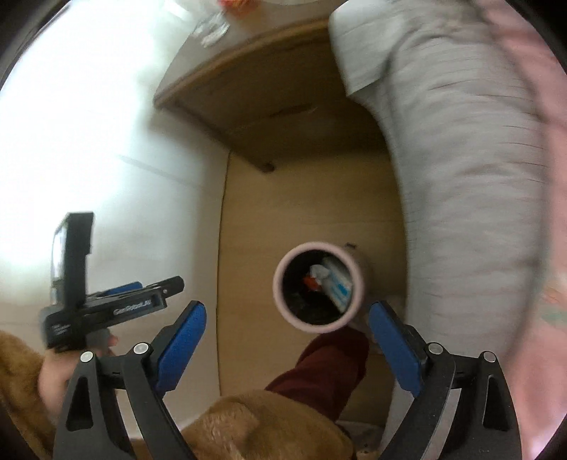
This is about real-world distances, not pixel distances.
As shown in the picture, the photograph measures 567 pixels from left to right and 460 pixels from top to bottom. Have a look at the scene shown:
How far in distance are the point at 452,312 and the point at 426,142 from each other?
0.140 m

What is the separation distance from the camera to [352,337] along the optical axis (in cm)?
47.5

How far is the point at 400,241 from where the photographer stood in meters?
0.528

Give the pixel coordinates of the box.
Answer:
(339, 289)

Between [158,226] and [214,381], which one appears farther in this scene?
[214,381]

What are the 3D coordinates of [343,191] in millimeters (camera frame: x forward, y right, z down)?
(611, 170, -150)

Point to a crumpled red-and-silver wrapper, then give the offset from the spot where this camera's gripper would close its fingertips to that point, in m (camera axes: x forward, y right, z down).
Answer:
[314, 278], offset (0.381, 0.066, 0.047)

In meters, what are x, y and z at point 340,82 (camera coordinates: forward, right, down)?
(0.299, 0.096, -0.284)

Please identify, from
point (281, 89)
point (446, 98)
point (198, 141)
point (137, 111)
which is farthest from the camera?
point (198, 141)

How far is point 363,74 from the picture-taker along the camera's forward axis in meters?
0.223

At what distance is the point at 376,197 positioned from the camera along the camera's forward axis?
0.568 meters

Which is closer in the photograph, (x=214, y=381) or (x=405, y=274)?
(x=405, y=274)

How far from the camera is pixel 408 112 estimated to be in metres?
0.157

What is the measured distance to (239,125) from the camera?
1.507 feet

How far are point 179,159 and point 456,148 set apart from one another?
72.6cm

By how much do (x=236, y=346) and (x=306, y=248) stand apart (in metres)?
0.538

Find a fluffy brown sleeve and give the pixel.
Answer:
(255, 428)

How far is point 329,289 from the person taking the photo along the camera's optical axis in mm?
478

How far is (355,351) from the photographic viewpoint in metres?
0.444
